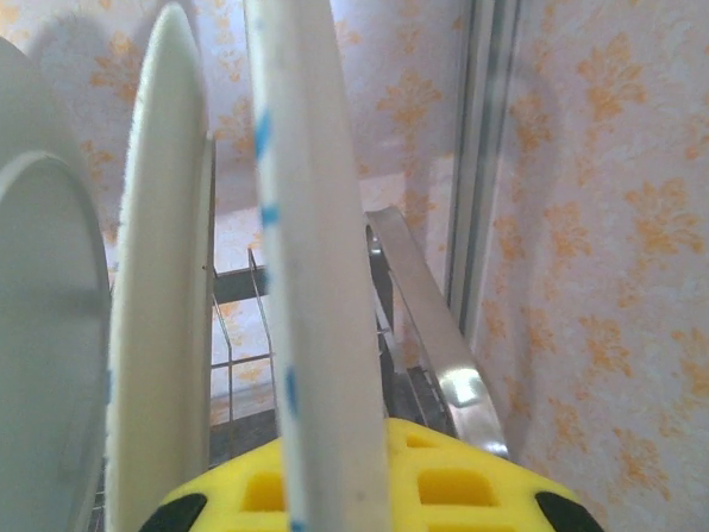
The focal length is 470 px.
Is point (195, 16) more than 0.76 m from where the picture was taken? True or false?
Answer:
false
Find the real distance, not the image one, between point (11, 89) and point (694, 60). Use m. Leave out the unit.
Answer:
0.302
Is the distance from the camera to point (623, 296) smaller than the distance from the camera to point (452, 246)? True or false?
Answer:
true
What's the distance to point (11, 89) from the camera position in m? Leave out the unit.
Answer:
0.162
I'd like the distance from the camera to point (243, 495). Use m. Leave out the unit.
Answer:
0.064
